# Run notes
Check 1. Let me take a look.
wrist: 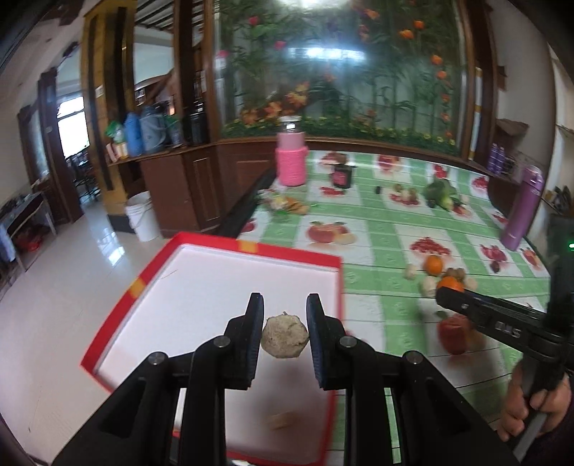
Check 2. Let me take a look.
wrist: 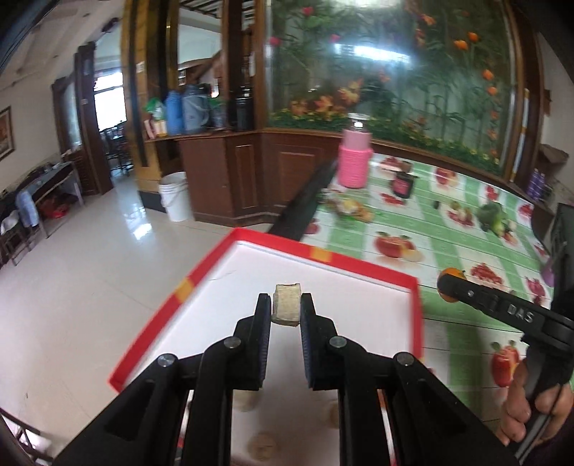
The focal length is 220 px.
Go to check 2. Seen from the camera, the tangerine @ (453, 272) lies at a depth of 17.1 centimeters.
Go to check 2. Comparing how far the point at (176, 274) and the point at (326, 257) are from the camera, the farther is the point at (176, 274).
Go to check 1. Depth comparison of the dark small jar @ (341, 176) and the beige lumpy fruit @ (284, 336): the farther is the dark small jar.
